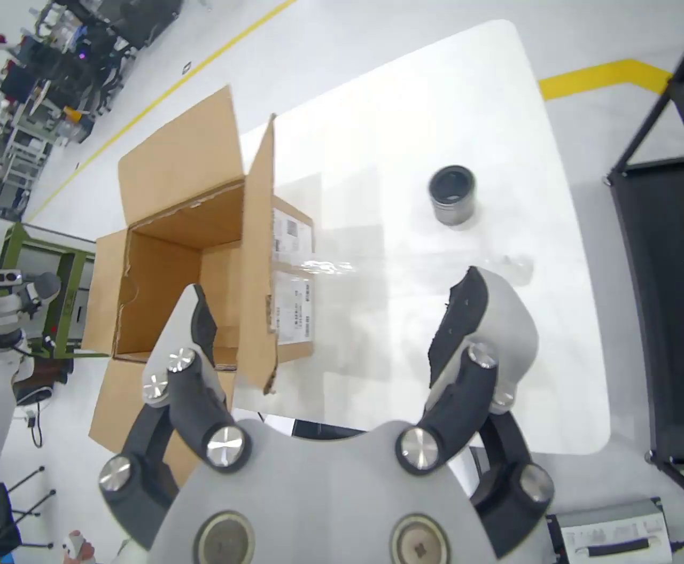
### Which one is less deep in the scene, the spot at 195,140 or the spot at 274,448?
spot at 274,448

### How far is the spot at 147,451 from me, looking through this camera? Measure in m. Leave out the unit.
0.067

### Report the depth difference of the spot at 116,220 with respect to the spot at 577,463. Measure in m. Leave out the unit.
1.682

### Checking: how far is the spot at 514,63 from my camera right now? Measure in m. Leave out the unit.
0.329

